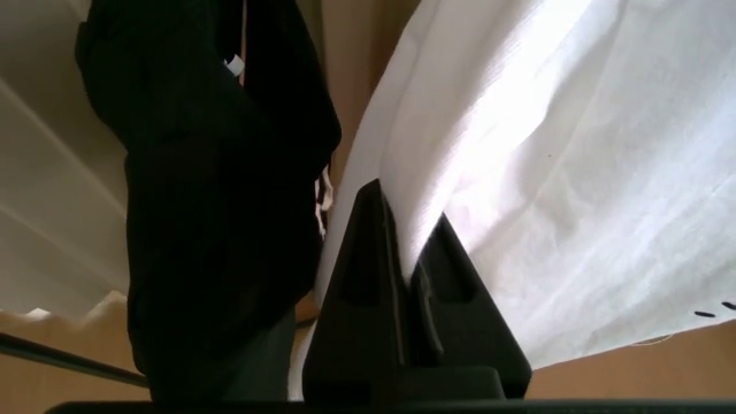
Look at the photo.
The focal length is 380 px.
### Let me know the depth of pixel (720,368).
1.091 m

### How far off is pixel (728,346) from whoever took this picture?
1.128 m

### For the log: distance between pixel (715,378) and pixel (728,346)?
0.128 m

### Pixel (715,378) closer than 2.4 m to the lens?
yes

